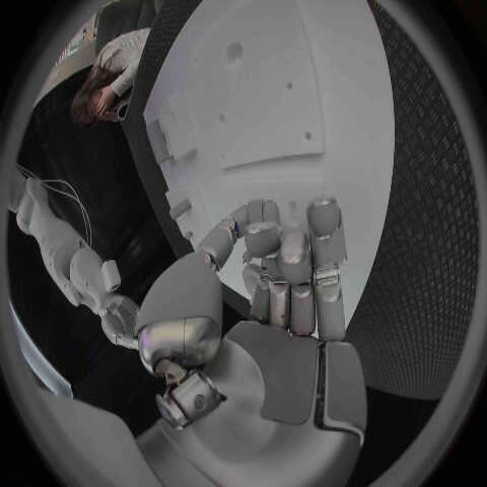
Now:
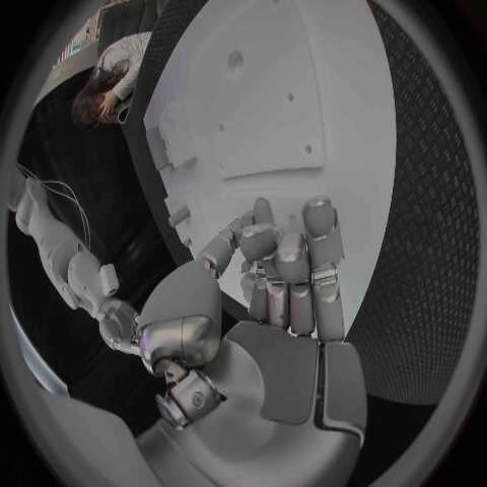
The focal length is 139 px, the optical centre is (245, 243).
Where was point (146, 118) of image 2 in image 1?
[146, 112]
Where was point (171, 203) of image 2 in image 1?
[172, 196]
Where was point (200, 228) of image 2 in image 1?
[201, 220]
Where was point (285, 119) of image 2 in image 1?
[284, 107]
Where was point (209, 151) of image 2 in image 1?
[209, 142]
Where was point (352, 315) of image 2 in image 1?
[353, 305]
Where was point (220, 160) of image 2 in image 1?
[221, 151]
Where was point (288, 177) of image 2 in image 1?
[288, 165]
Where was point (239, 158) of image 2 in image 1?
[240, 148]
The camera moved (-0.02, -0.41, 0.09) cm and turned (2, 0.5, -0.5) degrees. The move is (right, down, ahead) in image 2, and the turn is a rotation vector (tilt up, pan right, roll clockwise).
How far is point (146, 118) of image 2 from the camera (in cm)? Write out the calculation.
In image 1: (146, 112)
Lens distortion: too large to triangulate
Depth by eye ≈ 19.5 cm
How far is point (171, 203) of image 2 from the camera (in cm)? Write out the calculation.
In image 1: (172, 196)
Lens distortion: too large to triangulate
Depth by eye ≈ 26.6 cm
